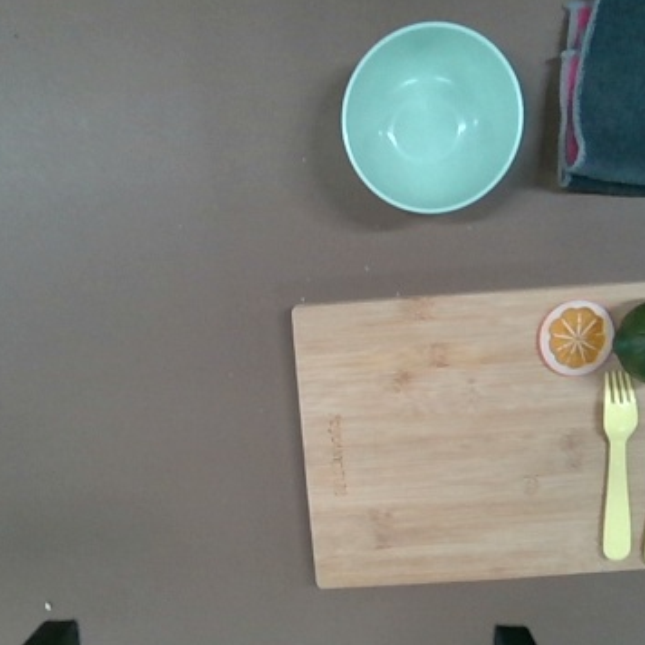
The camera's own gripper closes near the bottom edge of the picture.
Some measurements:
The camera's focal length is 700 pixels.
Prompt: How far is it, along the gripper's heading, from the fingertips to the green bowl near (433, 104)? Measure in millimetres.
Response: The green bowl near (433, 104) is 358 millimetres ahead.

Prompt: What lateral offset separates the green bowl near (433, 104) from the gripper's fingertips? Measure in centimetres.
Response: Maybe 8.1 centimetres to the right.

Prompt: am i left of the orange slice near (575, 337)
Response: Yes

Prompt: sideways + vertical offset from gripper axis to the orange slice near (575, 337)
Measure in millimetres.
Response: Aligning the claw with the orange slice near (575, 337) in the tool frame takes 193 millimetres to the right and 54 millimetres up.

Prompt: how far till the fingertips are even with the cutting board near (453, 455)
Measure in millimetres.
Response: Around 393 millimetres to go.

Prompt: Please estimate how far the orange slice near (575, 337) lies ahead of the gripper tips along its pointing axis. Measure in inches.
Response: I'd say 14.7 inches.

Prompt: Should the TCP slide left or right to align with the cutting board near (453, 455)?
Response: It's right for the cutting board near (453, 455).

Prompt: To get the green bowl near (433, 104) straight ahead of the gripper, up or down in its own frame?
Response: To aim directly at the green bowl near (433, 104), the end effector must shift, in its own frame, up.

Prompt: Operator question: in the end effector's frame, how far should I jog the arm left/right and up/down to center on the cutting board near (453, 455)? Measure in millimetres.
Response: Move 105 millimetres to the right and 41 millimetres down.

